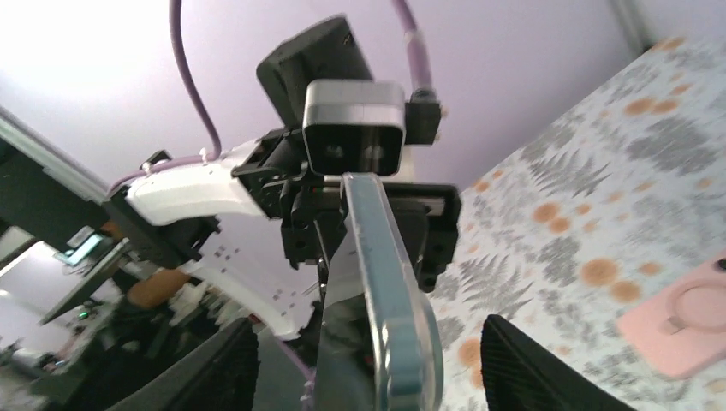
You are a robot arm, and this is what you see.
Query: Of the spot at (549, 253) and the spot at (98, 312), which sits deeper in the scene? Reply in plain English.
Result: The spot at (98, 312) is further away.
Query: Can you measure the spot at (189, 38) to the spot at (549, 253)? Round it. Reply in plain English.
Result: They're about 0.71 m apart.
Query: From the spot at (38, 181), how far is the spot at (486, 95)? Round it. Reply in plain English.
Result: ~1.01 m
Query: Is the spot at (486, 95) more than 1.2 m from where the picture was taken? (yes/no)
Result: no
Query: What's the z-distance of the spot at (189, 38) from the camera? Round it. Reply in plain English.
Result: Its depth is about 0.66 m.
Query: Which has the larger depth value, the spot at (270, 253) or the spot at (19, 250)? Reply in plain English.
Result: The spot at (19, 250) sits farther back.
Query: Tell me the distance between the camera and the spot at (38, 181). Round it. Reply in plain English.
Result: The depth is 0.82 m.
